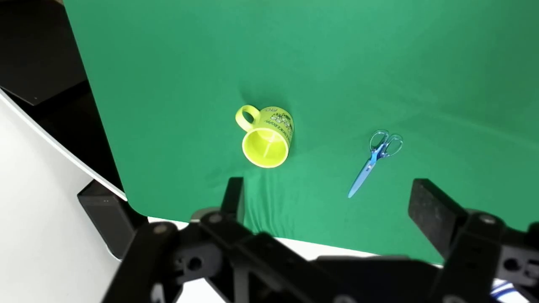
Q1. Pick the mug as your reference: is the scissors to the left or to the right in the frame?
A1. Right.

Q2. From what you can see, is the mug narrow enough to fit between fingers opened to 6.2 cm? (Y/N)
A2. N.

